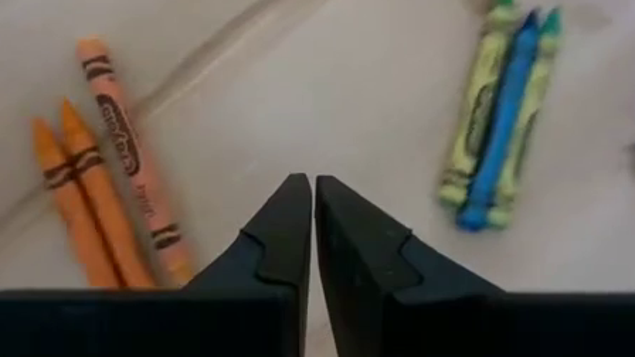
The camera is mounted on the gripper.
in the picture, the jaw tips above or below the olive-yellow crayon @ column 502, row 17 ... Below
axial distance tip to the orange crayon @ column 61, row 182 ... 3.5 cm
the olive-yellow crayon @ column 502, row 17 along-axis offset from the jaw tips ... 8.3 cm
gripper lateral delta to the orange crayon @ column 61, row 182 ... Left: 7.8 cm
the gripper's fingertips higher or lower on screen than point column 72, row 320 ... Higher
